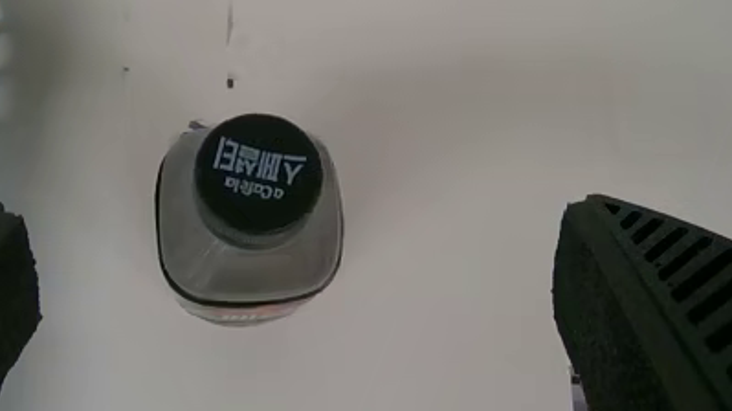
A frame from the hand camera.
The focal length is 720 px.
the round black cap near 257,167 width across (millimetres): 37
